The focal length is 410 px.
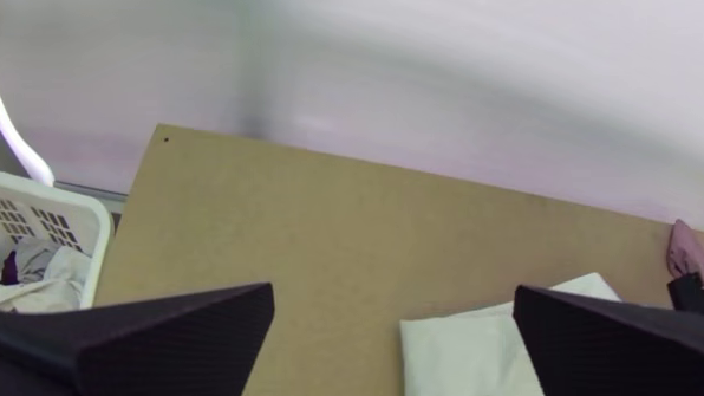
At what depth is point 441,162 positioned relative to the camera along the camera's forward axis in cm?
68.4

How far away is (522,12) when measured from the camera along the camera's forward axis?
0.426m

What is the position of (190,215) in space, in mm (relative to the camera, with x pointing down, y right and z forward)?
(23, -205, 488)

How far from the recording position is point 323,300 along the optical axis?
469mm

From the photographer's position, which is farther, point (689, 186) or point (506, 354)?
point (689, 186)

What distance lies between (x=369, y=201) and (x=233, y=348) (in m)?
0.470

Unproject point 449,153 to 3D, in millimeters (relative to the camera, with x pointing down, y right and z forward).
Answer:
(-75, 162, 663)

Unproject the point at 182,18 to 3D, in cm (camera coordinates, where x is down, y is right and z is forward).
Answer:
(-22.4, -22.0, 45.0)

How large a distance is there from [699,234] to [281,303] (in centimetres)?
90.5

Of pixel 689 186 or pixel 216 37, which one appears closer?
pixel 216 37

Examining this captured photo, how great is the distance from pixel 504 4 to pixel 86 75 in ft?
1.995

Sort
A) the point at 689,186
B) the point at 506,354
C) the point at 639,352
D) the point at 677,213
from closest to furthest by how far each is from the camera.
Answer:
the point at 639,352
the point at 506,354
the point at 689,186
the point at 677,213

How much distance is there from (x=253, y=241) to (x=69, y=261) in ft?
1.150

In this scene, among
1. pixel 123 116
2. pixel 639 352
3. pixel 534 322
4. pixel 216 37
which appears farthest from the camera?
pixel 123 116

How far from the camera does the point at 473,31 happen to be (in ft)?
1.508

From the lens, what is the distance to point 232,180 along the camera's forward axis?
1.722ft

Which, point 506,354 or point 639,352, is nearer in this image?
point 639,352

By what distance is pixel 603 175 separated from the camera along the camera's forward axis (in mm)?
688

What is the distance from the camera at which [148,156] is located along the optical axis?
515 mm

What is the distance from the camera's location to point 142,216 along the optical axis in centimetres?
47.1

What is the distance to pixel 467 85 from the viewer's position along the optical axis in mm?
538

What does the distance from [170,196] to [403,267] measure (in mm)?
315

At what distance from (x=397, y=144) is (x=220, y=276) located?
13.73 inches
